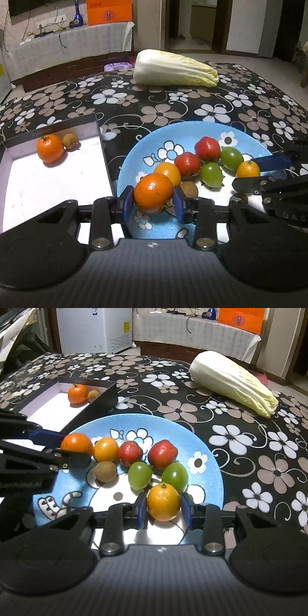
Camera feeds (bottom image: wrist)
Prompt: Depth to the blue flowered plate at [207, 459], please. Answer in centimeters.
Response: 19.5 cm.

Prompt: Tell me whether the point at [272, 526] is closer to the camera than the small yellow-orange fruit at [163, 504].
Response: Yes.

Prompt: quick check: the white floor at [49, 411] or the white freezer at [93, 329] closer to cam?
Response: The white floor.

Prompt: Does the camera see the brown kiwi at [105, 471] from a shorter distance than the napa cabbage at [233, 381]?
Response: Yes.

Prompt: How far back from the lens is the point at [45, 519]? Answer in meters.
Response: 0.166 m.

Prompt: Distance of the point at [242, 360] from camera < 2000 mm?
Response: Yes.

